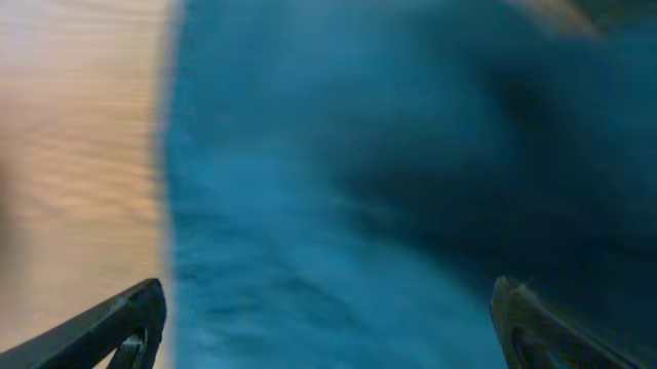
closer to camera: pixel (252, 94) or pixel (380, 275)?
Pixel (380, 275)
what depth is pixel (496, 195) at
21.4 cm
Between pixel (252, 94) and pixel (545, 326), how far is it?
25.2 cm
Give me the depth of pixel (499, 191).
21.5 cm
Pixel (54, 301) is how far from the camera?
25.8 cm
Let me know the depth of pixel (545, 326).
7.1 cm
